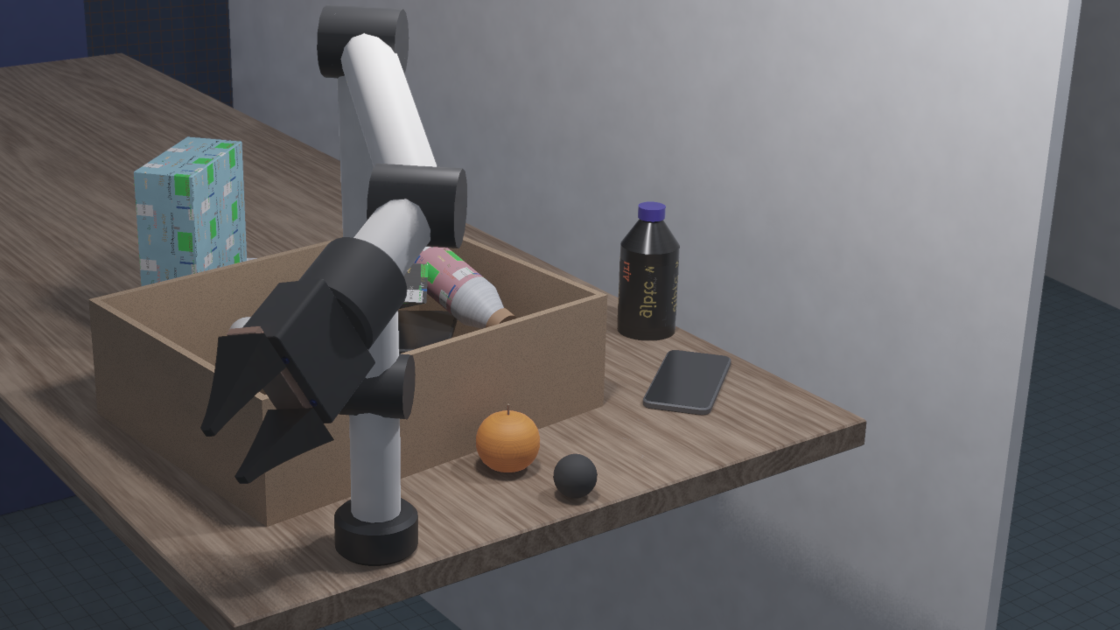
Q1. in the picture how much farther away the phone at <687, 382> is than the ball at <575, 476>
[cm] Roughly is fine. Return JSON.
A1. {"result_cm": 25}

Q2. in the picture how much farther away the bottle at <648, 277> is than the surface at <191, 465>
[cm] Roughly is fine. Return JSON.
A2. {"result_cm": 31}

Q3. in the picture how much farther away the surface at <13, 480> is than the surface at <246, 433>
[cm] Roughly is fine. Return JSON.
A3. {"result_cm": 181}

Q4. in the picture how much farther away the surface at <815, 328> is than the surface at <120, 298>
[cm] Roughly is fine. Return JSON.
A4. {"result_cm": 42}

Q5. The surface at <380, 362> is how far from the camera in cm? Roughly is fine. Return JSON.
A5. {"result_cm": 138}

